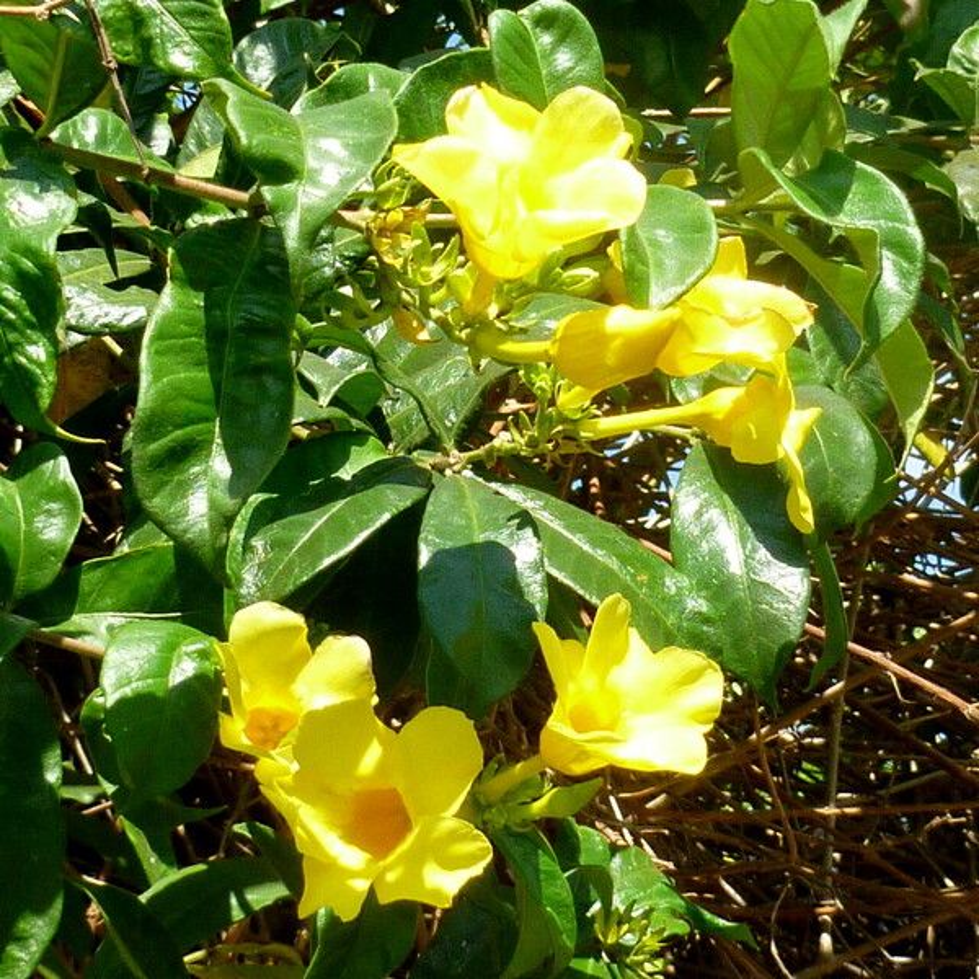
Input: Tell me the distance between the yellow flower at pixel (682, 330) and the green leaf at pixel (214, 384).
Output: About 5.3 in
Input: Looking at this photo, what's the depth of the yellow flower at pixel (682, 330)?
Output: About 22.6 in
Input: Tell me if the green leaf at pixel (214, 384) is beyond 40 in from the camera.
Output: No
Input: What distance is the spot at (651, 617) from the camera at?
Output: About 23.7 in
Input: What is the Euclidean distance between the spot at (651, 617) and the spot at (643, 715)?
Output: About 1.7 in
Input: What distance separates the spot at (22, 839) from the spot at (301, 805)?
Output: About 4.8 in
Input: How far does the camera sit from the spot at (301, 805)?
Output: About 20.9 in
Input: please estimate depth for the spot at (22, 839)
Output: About 24.0 in
